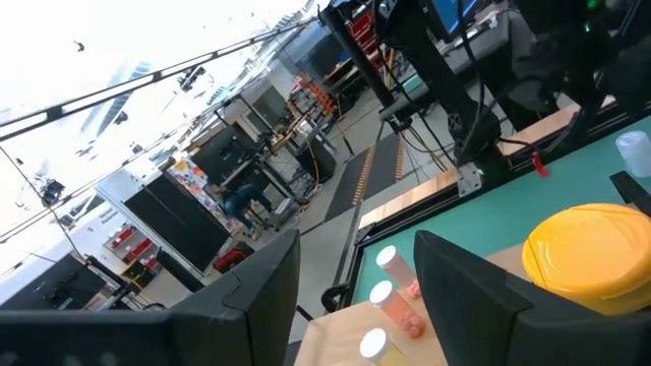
1. Please state the horizontal and vertical adjustment that aligns the gripper's axis with the small pink-capped medicine bottle @ (388,300). Roughly is fine.
right 46 mm, down 154 mm
2. Report the depth value at the small pink-capped medicine bottle @ (388,300). Roughly is fine.
around 313 mm
